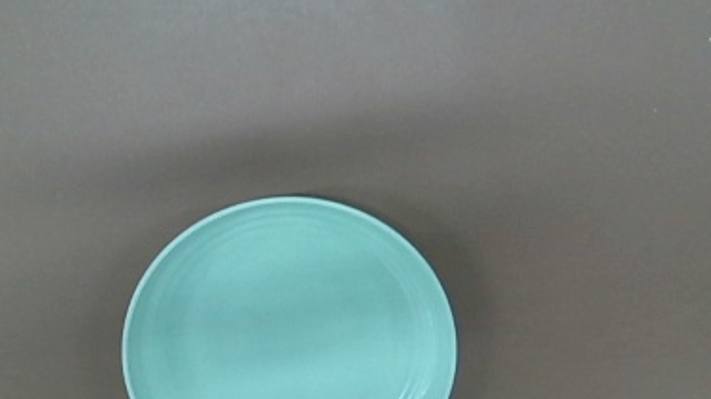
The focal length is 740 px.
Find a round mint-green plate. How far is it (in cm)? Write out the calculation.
Location: (292, 339)
Edge pixels: (123, 350), (454, 350)
Size in pixels = 454 - 123 = 331 px
Actual size ≈ 19.6 cm
Depth = focal length × actual size / size in pixels = 740 × 19.6 / 331 = 43.8 cm
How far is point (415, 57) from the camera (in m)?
0.416
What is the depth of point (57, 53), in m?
0.406
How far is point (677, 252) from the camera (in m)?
0.453
